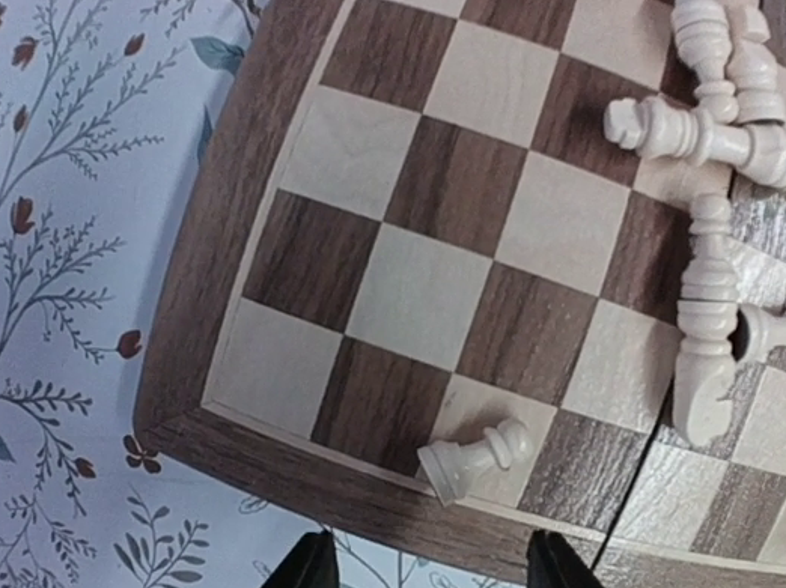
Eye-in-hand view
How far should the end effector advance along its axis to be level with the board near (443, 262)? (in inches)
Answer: Estimated 2.3in.
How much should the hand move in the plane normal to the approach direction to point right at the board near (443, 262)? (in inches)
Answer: Move the gripper 0.1in right and 1.5in up.
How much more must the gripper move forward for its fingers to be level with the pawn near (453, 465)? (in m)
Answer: Approx. 0.027m.
